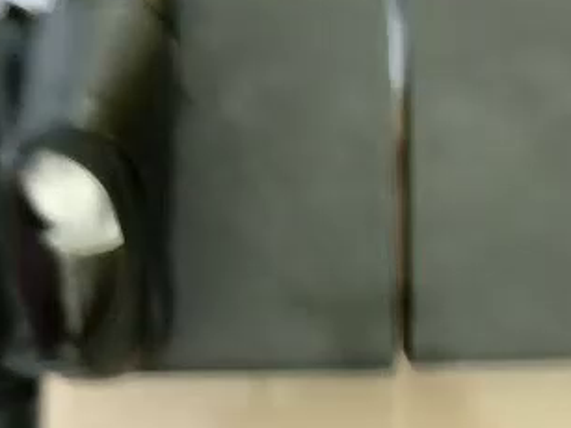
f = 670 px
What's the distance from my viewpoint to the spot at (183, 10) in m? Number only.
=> 0.39
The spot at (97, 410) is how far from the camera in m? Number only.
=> 0.45
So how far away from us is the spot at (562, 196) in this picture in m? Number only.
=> 0.36
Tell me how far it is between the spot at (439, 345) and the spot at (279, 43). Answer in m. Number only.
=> 0.19
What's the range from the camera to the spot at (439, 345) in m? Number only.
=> 0.37
